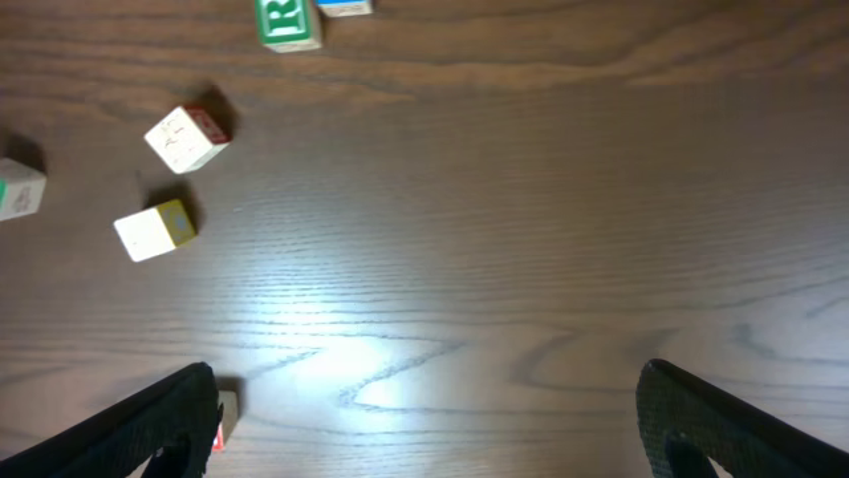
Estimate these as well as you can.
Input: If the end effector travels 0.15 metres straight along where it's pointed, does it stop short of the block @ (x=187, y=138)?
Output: yes
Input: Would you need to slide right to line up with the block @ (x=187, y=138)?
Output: no
